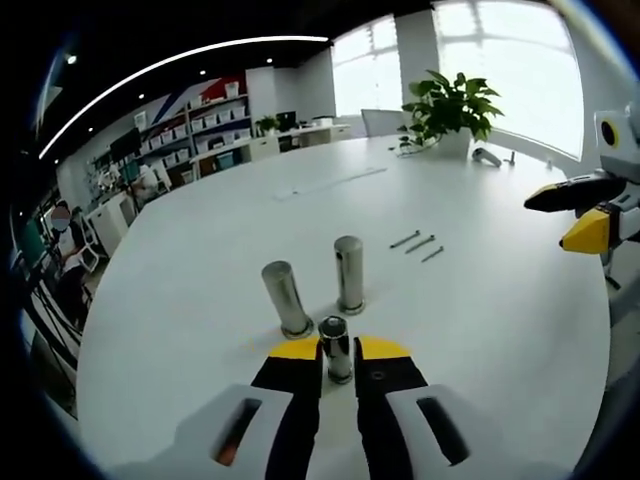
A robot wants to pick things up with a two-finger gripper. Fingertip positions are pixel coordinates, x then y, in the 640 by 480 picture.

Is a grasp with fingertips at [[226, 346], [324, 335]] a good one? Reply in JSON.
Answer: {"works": false, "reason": "misses"}

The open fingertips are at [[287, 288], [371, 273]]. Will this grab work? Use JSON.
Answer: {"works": false, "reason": "finger_hits_object"}

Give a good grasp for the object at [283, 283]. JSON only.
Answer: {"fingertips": [[260, 310], [314, 292]]}

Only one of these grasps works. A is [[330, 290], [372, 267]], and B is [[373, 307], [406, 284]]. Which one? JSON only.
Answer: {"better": "A", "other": "misses"}

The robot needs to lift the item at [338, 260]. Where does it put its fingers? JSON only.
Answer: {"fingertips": [[323, 277], [377, 274]]}

